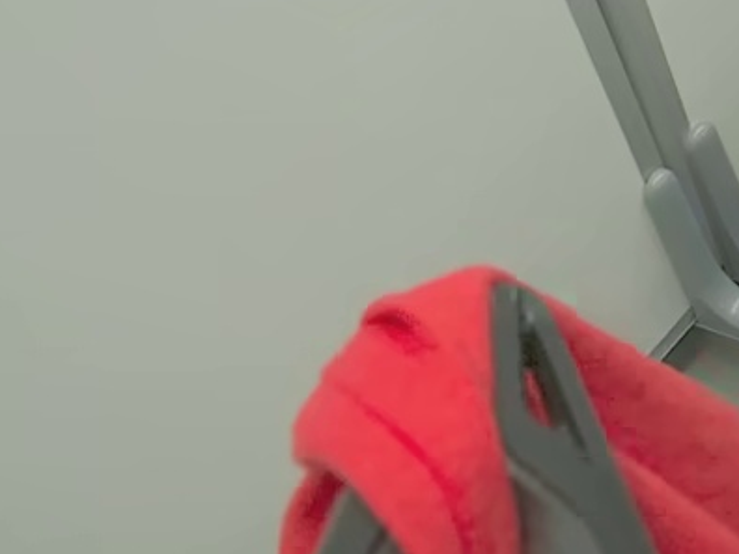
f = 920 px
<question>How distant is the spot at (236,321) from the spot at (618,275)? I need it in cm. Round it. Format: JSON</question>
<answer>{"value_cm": 38}</answer>
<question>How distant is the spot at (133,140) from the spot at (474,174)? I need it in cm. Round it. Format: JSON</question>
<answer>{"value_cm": 28}</answer>
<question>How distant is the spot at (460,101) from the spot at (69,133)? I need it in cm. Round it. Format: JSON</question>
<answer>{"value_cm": 29}</answer>
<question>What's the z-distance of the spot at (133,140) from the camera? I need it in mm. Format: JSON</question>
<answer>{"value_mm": 599}</answer>
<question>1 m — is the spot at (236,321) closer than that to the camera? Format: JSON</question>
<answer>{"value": true}</answer>
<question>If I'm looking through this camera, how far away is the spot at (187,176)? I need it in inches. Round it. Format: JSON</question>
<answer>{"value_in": 25}</answer>
